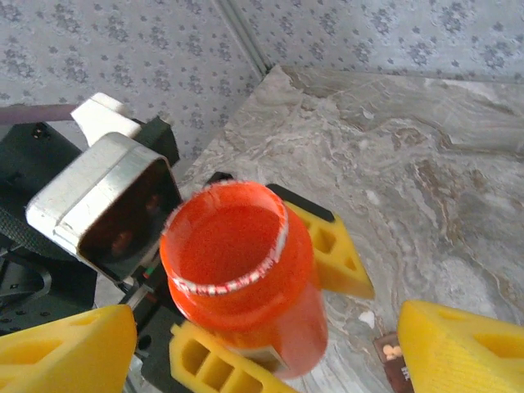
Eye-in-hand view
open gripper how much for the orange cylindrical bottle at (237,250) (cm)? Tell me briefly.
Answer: To fit around the orange cylindrical bottle at (237,250), the fingers should spread 5 centimetres.
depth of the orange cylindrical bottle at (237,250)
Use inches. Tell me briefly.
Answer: The camera sees the orange cylindrical bottle at (237,250) at a depth of 5 inches.
